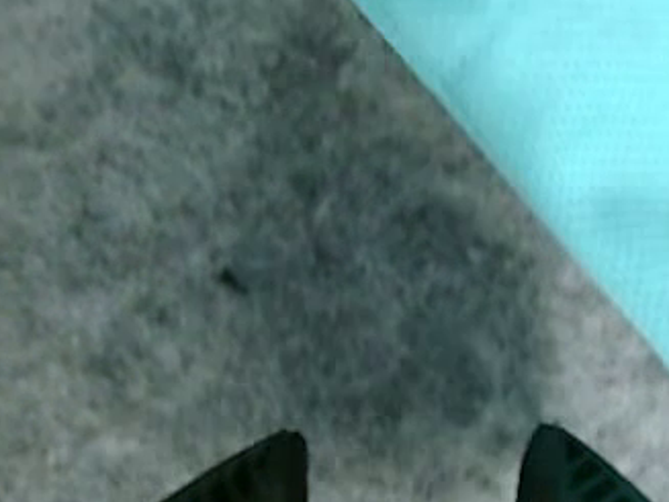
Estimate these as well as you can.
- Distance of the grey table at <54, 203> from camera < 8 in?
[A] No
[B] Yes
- B
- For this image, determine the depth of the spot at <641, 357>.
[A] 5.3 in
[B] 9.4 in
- A
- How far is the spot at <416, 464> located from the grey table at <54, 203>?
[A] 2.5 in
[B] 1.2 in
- A
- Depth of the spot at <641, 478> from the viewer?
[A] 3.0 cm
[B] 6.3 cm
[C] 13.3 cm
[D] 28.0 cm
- C
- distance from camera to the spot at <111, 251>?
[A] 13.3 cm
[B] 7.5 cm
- A
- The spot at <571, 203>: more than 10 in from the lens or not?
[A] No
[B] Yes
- A
